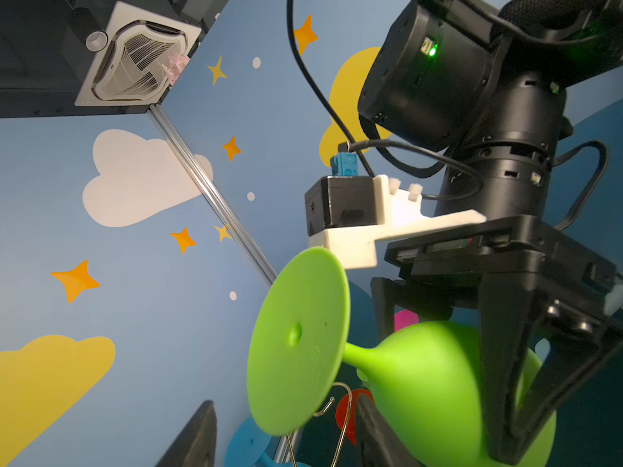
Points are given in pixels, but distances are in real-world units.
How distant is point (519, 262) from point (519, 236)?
1.1cm

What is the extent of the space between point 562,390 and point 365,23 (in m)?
0.650

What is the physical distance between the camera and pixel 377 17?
1.884 ft

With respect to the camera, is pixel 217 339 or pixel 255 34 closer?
pixel 217 339

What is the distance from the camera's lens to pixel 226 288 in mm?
662

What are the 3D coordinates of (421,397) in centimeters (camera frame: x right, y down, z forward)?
(5.1, 7.3, 12.4)

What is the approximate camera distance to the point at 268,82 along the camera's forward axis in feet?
2.155

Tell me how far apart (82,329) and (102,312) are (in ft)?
0.121

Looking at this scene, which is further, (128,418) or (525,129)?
(128,418)

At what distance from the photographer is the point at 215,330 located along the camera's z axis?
0.586 meters

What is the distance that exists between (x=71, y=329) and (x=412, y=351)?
1.634 feet

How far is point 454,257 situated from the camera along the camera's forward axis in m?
0.153

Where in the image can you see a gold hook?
(349, 393)

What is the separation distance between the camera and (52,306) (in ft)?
1.177

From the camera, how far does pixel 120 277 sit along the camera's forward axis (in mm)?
456

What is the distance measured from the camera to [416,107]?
0.560 feet

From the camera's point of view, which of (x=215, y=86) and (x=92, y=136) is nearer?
(x=92, y=136)

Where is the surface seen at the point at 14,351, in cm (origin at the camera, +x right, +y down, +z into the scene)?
(-40.9, 15.0, 30.7)
